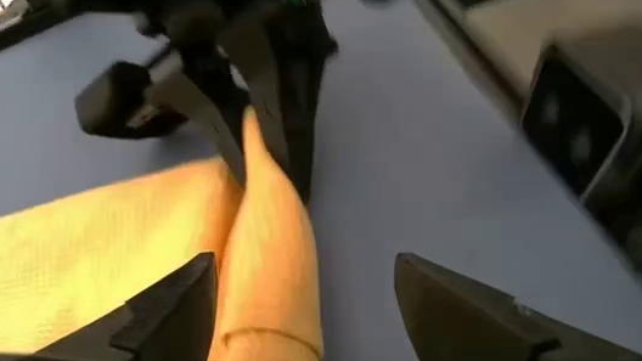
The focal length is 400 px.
In the pointing direction, the distance still to close between the jaws and the cloth near x=1, y=286 is 4.0 inches.
For a straight-on approach to the cloth near x=1, y=286, shift the end effector 6.6 inches to the left and 2.5 inches down.
